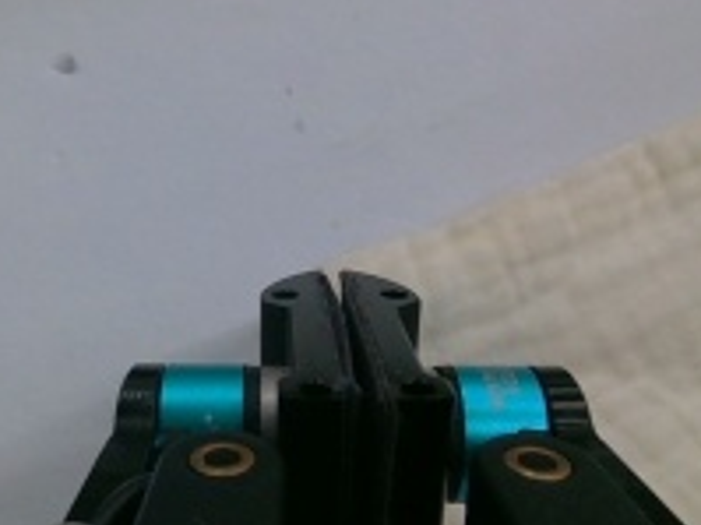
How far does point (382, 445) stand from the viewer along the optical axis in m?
0.079

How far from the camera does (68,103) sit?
17.5cm

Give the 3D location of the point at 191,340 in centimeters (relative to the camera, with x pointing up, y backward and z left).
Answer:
(-1.5, -14.4, 3.1)

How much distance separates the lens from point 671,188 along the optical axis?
191 millimetres

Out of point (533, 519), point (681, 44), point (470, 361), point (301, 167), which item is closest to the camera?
point (533, 519)

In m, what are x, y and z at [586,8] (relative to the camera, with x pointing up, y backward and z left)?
(0.072, -0.231, -0.066)

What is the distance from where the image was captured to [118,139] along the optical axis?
17.1 cm

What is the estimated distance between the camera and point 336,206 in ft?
0.559

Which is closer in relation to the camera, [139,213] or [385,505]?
[385,505]

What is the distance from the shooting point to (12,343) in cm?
13.6

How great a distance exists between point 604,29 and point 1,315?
178 millimetres

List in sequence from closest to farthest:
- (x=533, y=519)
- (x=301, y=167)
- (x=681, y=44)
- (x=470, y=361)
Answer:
(x=533, y=519) → (x=470, y=361) → (x=301, y=167) → (x=681, y=44)

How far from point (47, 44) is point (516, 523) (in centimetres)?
17.1

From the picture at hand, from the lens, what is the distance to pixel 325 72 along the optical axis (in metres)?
0.196

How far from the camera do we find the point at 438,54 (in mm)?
207

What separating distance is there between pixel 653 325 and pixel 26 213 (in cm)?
13.2

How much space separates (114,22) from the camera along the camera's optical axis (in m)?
0.195

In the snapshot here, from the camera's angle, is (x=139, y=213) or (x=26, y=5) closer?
(x=139, y=213)

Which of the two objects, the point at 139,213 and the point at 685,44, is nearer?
the point at 139,213

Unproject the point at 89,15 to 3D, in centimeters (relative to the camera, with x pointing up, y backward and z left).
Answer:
(6.4, -19.5, 6.8)

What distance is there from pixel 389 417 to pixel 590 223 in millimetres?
115

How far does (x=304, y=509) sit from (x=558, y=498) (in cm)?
2.6

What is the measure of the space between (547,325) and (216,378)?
9.5 centimetres
